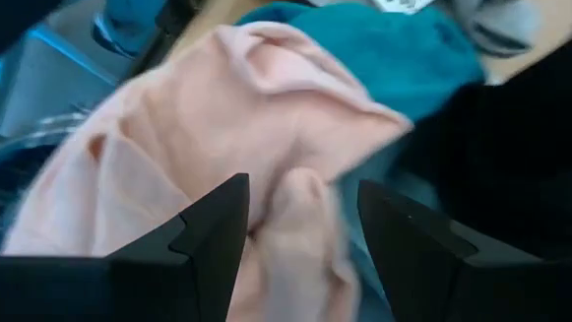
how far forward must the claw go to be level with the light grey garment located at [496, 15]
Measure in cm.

~12 centimetres

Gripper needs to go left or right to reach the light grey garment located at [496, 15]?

Right

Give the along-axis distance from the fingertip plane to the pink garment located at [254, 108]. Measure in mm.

~26 millimetres

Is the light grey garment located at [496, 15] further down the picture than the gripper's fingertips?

No

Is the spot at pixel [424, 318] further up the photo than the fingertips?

No

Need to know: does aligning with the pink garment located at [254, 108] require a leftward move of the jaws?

Yes

